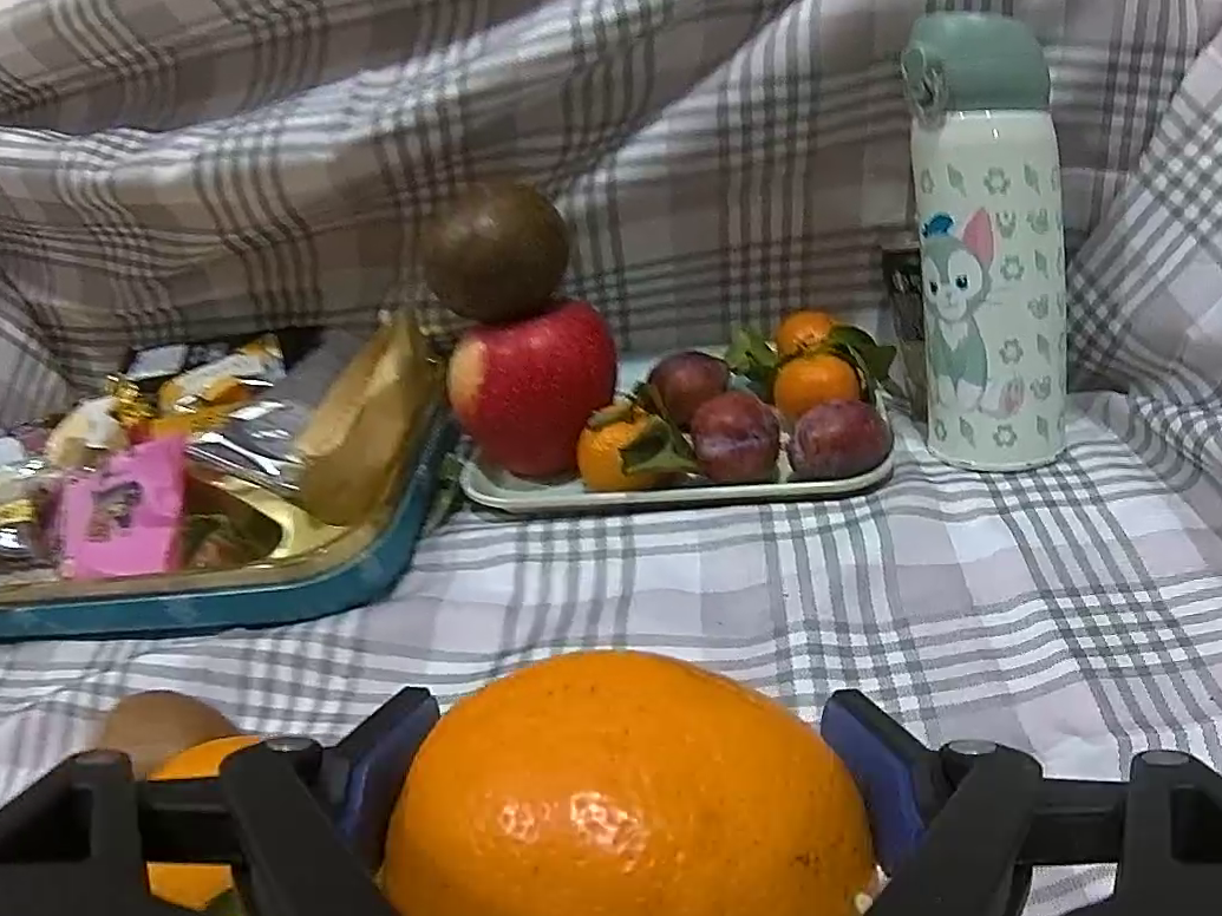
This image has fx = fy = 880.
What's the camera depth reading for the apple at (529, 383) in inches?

about 14.4 inches

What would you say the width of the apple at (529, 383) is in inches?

about 2.8 inches

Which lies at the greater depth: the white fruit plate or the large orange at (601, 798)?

the white fruit plate

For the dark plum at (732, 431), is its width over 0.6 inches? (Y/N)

Y

